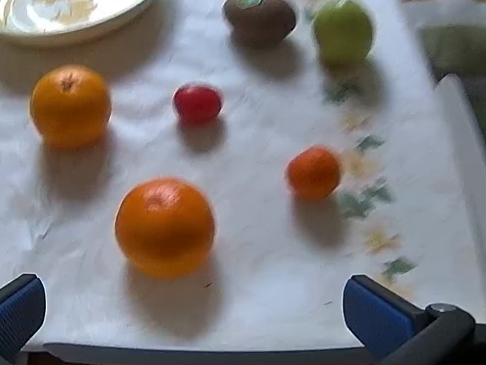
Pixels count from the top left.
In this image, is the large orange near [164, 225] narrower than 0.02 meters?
no
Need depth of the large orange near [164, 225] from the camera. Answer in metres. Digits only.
0.244
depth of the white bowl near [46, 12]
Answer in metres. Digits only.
0.408
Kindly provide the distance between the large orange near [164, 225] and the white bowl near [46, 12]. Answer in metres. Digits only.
0.269
